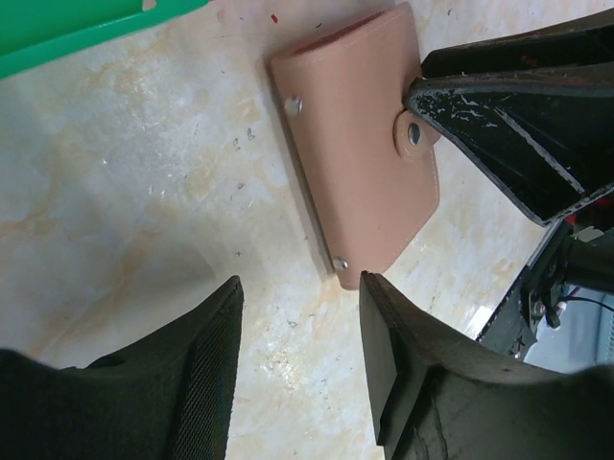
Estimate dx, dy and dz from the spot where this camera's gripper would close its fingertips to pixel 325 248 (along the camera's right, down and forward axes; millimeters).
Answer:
(9, -11, 45)

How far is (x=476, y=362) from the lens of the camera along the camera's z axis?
0.08 metres

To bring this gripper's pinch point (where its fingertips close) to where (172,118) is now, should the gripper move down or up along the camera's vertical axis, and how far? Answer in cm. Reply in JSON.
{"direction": "up", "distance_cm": 5.4}

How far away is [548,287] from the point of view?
16.80 inches

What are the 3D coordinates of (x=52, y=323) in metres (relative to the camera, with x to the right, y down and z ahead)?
(-0.073, 0.027, 0.118)

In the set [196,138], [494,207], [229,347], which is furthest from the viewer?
[494,207]

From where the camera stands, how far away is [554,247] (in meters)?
0.43

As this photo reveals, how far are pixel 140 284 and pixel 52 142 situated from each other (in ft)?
0.16

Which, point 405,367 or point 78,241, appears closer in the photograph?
point 405,367

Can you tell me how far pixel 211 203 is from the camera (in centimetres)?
14.6

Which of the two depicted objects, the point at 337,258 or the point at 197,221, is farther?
the point at 337,258

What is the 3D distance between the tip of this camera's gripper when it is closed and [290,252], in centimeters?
3.1

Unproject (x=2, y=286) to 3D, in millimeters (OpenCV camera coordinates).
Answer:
(-80, 15, 107)

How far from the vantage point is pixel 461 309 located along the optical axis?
32.2cm

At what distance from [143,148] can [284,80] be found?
0.177ft

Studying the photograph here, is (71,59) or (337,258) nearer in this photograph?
(71,59)

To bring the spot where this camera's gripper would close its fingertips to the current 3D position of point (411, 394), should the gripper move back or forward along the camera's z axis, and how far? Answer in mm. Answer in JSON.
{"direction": "back", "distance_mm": 66}

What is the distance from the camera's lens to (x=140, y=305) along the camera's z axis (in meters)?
0.14

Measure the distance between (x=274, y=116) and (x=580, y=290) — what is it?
48.5 cm

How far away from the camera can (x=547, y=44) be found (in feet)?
0.53

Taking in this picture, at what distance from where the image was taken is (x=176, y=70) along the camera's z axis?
12.7cm

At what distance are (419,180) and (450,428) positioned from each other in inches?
6.18

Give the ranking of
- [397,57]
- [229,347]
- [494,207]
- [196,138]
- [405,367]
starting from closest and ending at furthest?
1. [405,367]
2. [229,347]
3. [196,138]
4. [397,57]
5. [494,207]

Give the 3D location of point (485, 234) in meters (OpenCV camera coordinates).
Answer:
(0.139, 0.003, 0.322)

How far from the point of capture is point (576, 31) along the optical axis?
6.18 inches

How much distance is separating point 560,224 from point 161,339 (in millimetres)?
473

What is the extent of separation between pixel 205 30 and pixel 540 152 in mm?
133
